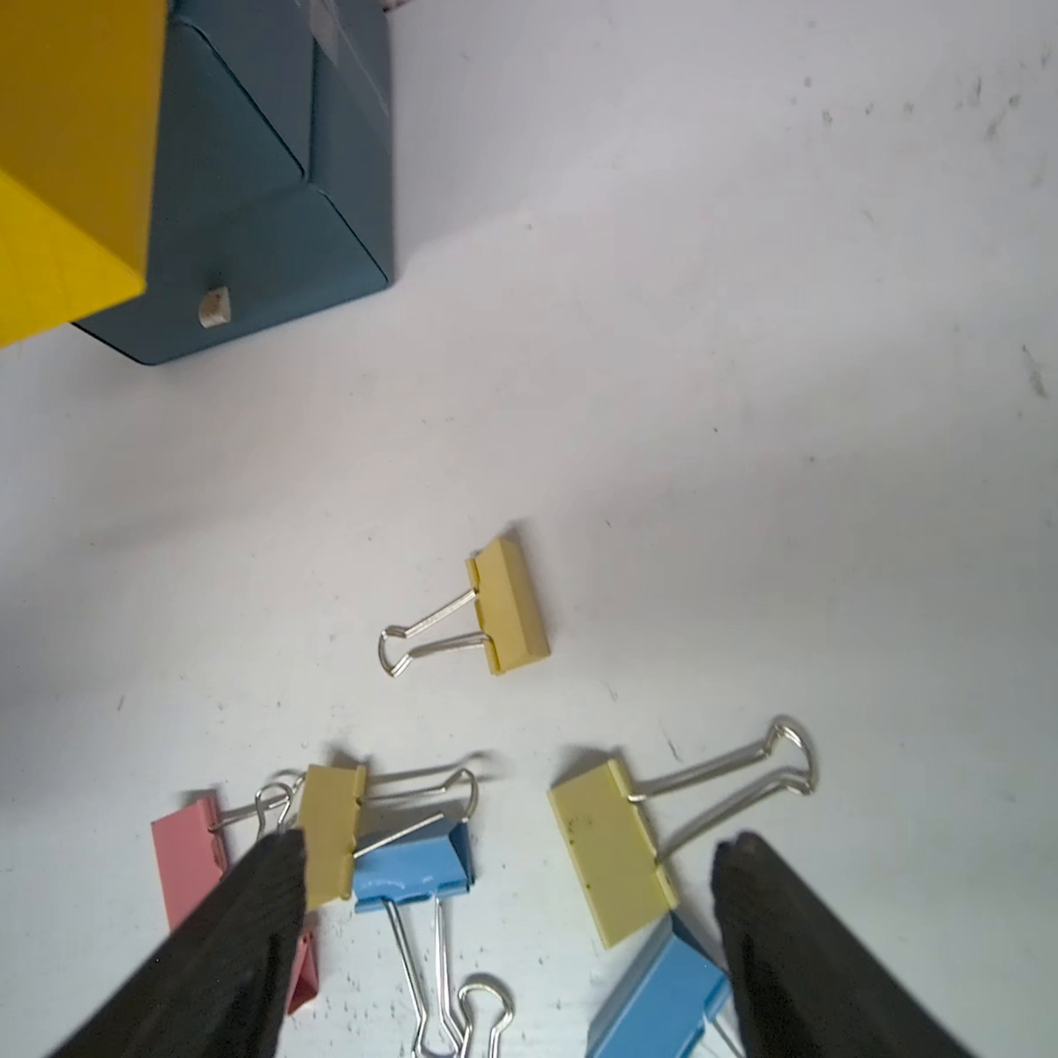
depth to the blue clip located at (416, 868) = 24.1 centimeters
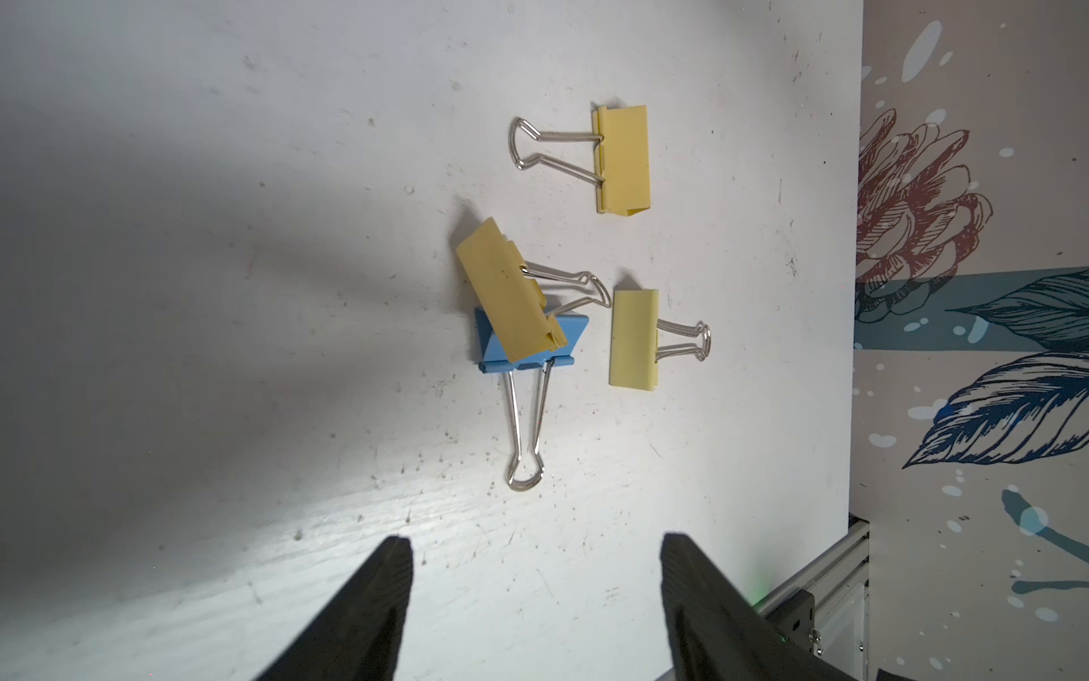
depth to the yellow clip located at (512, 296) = 14.4 centimeters
